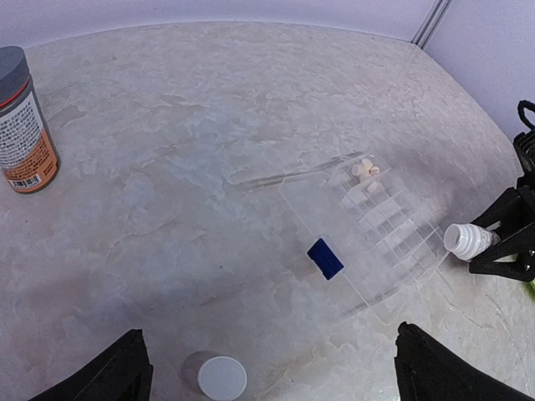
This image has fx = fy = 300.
Which is closer to the gripper's fingertips, the grey-capped orange-labelled bottle at (28, 156) or the white bottle cap at (221, 378)?
white bottle cap
Keeping the gripper fixed, which way in the image must the small white bottle at (465, 240) be moved to line up with it: left or right?
left
Benchmarked against the small white bottle at (465, 240), is the white bottle cap at (221, 378) farther or closer from the viewer's standpoint?
closer
Quick one: in the image, is the grey-capped orange-labelled bottle at (28, 156) down or up from the small white bottle at (465, 240)?
up
